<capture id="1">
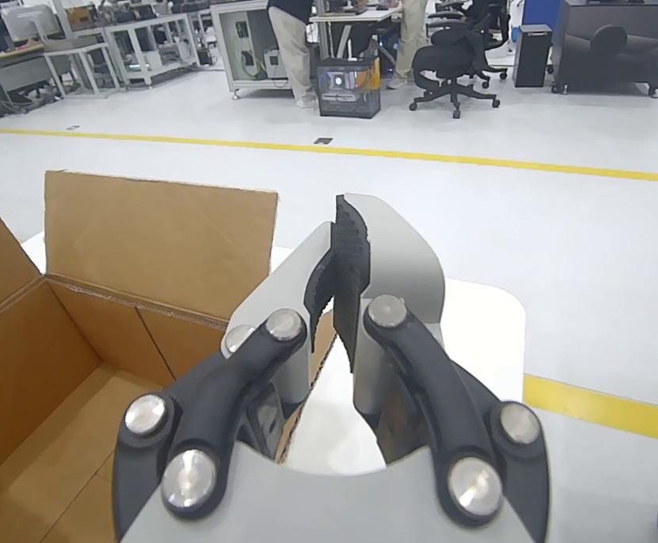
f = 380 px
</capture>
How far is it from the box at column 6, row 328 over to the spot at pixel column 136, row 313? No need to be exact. 16 cm
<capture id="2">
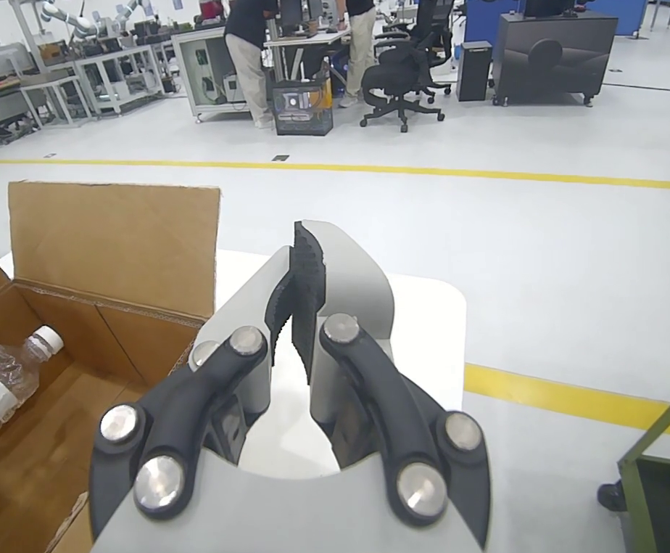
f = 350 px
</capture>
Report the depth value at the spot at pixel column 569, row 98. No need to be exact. 302 cm
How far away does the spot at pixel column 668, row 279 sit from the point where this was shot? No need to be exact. 134 cm
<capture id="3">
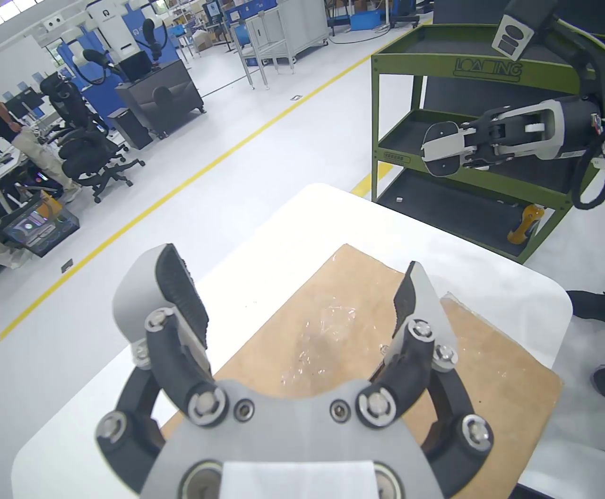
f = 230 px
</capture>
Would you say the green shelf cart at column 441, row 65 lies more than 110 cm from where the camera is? no
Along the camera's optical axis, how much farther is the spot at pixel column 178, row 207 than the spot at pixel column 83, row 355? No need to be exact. 61 cm
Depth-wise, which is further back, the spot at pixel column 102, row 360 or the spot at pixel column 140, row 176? the spot at pixel column 140, row 176
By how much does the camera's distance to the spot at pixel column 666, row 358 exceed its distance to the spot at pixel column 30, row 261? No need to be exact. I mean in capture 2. 74 cm
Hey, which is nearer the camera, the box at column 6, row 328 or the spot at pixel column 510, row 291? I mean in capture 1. the box at column 6, row 328
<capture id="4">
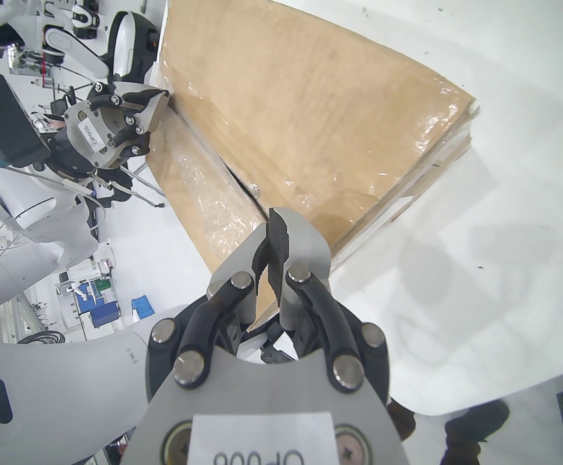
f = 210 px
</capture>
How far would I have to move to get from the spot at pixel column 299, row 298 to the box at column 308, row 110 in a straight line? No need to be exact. 11 cm
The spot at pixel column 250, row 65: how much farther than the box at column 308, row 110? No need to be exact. 2 cm
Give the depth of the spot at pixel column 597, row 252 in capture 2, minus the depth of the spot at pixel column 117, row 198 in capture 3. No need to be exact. -70 cm
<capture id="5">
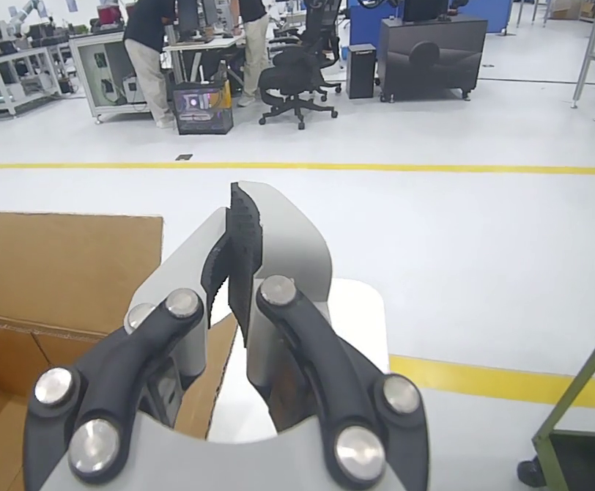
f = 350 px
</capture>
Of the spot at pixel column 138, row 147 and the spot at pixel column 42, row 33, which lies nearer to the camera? the spot at pixel column 138, row 147
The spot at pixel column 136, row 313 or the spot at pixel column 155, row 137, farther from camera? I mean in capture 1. the spot at pixel column 155, row 137
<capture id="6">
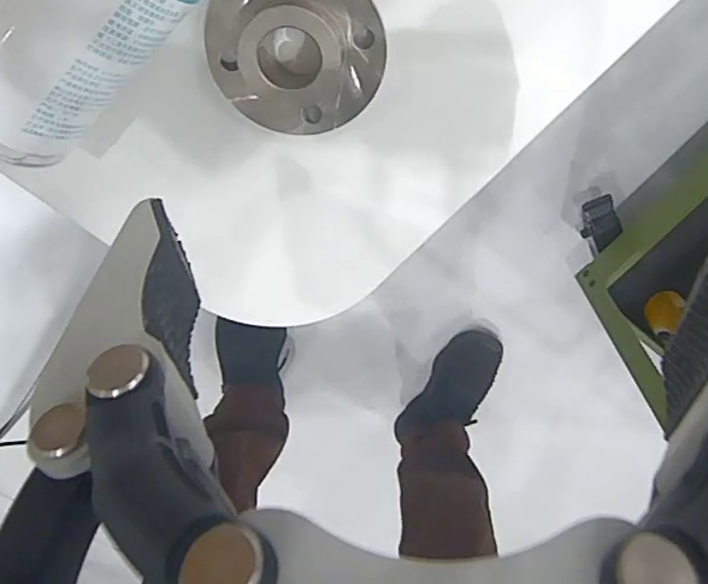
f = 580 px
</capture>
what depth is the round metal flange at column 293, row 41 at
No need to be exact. 17 cm
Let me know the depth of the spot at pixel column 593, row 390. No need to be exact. 105 cm
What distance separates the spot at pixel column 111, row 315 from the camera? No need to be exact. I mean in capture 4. 494 cm
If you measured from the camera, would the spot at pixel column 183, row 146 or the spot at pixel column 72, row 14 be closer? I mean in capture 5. the spot at pixel column 183, row 146
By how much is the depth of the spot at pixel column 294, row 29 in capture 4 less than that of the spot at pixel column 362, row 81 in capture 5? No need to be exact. 322 cm
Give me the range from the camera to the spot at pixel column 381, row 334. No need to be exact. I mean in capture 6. 98 cm
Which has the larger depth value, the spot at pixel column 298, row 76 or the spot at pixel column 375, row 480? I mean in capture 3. the spot at pixel column 298, row 76
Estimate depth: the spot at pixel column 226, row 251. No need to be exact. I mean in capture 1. 33 cm
